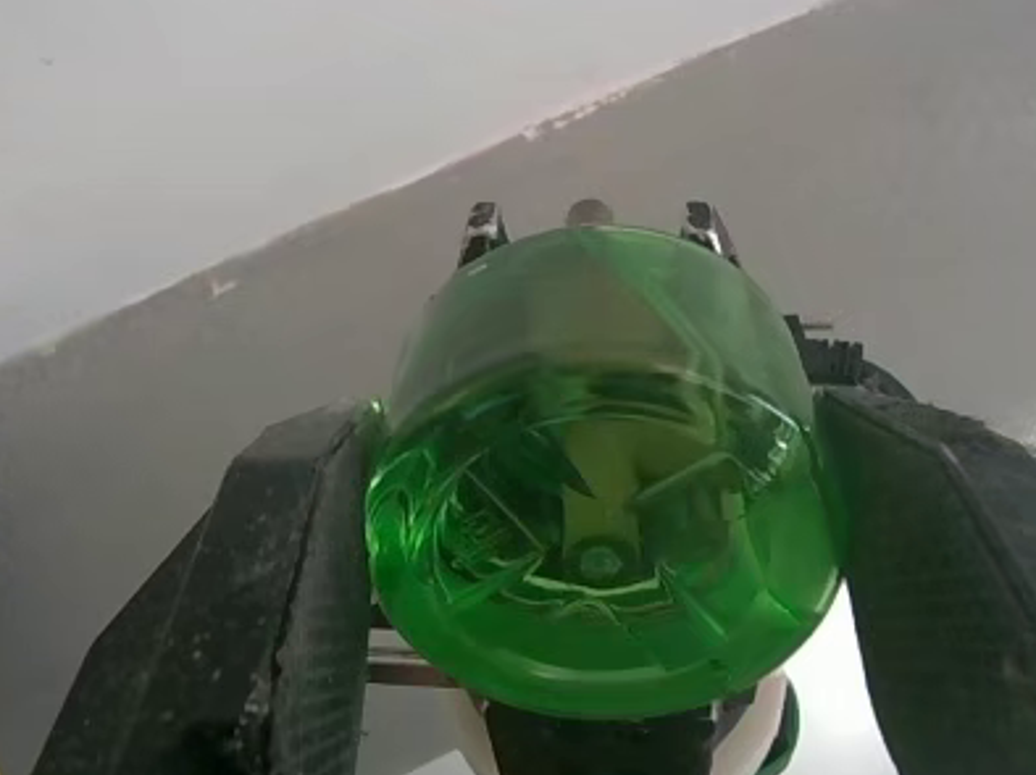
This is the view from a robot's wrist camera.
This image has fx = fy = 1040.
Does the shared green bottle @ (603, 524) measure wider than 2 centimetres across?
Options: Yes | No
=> Yes
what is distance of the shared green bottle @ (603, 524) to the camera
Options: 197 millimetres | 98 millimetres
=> 98 millimetres
